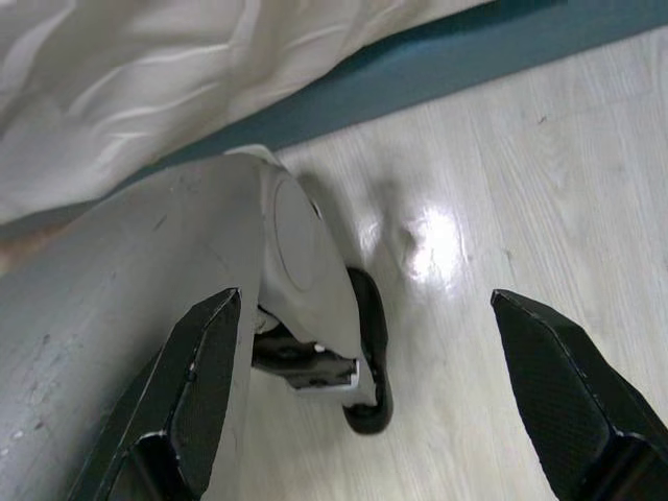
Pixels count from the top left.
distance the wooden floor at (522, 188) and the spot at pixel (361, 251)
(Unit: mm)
218
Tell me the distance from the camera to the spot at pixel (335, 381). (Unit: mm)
410
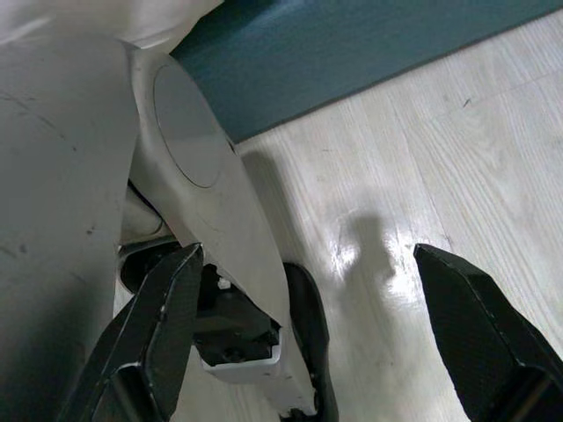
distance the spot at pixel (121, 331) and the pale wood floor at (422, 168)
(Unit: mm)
480
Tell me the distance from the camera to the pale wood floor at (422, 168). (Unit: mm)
488
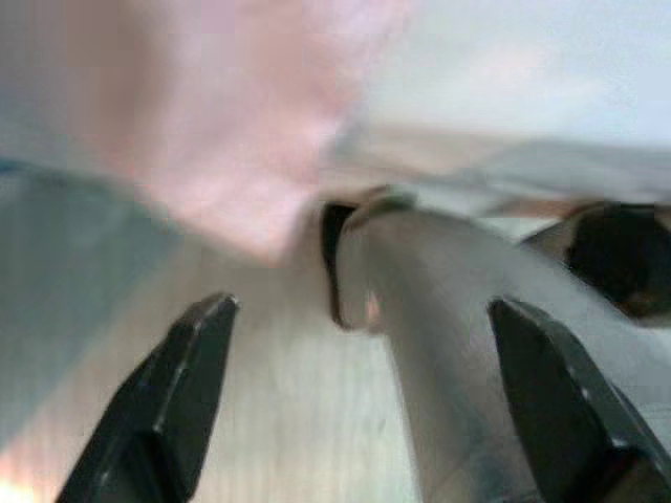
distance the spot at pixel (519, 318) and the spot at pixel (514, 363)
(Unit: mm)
11
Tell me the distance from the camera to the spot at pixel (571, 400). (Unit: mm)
75
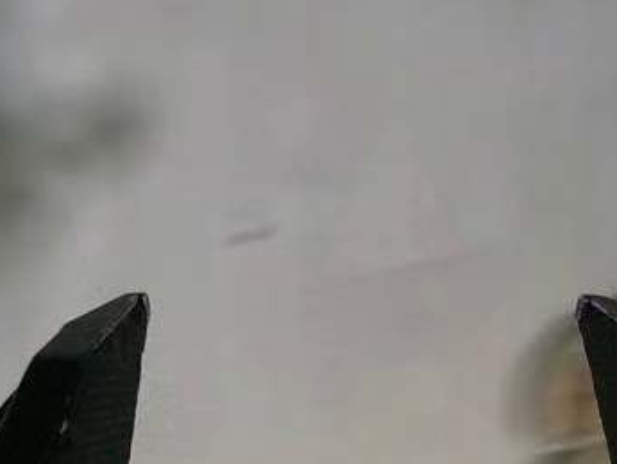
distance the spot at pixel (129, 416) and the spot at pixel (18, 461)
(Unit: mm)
28
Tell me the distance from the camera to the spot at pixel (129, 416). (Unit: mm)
101
